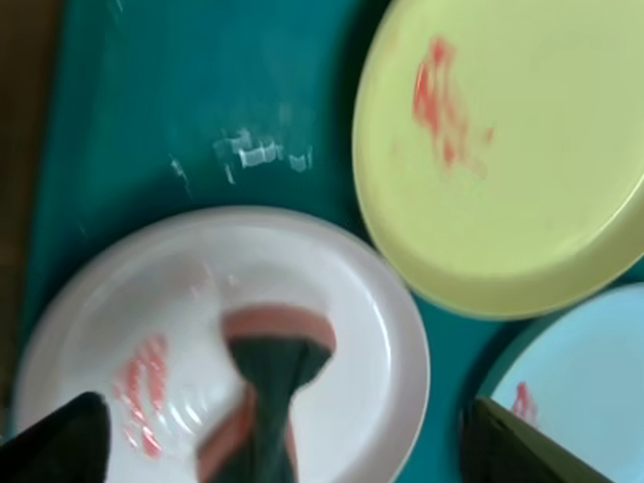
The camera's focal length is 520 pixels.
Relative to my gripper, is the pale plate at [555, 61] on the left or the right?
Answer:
right
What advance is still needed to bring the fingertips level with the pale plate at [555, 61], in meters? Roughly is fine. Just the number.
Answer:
0.18
